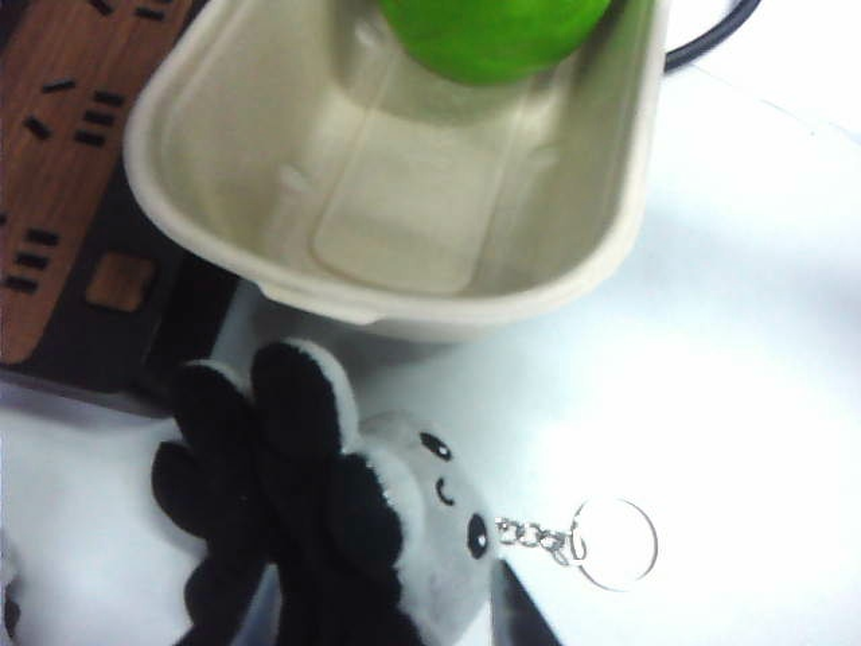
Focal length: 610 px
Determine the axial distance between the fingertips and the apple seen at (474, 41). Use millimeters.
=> Measured along the approach axis, the fingertips are short of the apple seen at (474, 41) by 130 millimetres.
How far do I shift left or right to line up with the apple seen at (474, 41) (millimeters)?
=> Lining my fingers up with the apple seen at (474, 41) takes a sideways move of 17 millimetres right.
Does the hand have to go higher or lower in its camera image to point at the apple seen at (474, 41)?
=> Pointing the TCP at the apple seen at (474, 41) means moving it in the image up.
